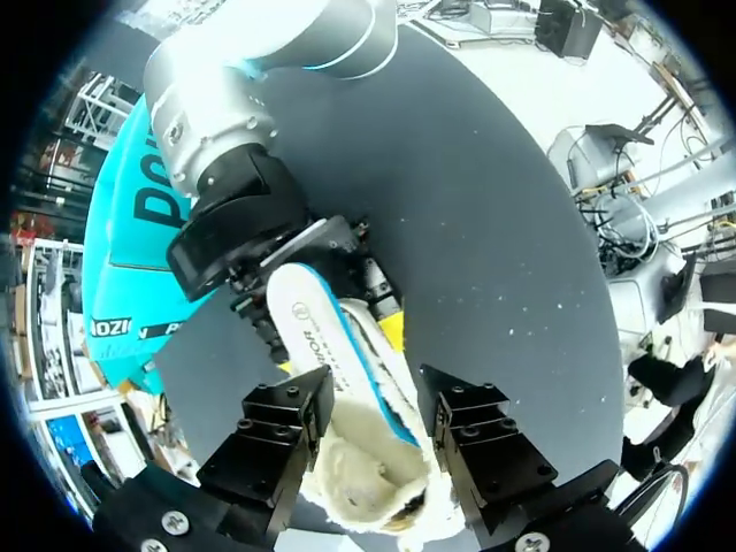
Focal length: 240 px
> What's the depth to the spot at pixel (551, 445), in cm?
The depth is 15.3 cm.
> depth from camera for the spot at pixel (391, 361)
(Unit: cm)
Its depth is about 15.3 cm.
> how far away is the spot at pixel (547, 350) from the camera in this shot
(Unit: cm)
Roughly 16.5 cm from the viewpoint.
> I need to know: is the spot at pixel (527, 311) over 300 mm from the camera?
no
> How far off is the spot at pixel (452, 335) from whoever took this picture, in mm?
It's roughly 187 mm from the lens.
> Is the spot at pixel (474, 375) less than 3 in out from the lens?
no
